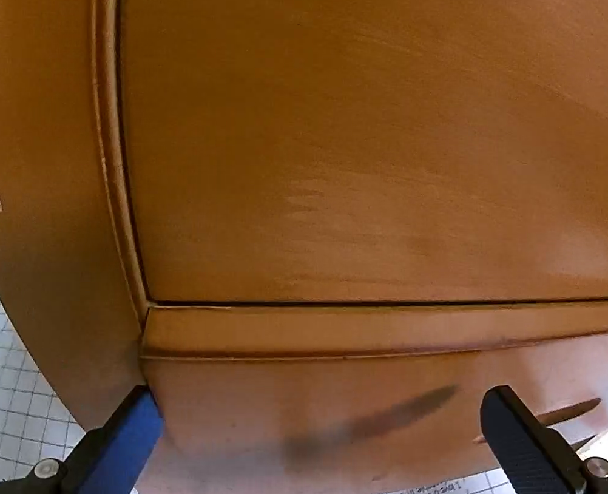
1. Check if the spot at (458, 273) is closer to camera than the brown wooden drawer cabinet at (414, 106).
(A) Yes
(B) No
(B)
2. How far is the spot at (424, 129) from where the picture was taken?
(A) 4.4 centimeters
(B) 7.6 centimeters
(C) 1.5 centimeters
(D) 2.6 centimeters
(B)
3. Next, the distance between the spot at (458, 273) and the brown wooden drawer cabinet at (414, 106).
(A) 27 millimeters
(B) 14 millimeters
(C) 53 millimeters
(C)
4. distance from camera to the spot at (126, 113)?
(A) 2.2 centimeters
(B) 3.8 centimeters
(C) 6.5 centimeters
(C)
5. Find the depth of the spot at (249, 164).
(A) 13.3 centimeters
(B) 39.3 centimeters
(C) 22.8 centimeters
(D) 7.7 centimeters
(D)
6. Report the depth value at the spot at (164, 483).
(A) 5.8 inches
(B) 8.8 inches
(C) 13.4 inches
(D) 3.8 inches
(A)
